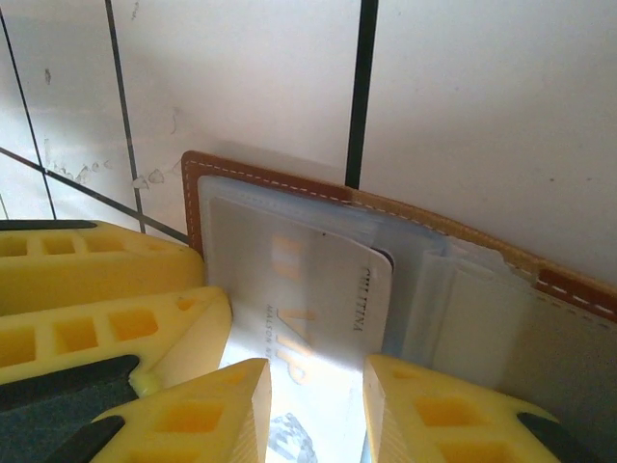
Could you estimate how far the point at (x=326, y=373) is from the camera?
Answer: 9.9 centimetres
Please report the distance between the lens and the point at (x=463, y=255).
Answer: 7.5 centimetres
distance camera the point at (x=88, y=332)
Answer: 8.6 centimetres
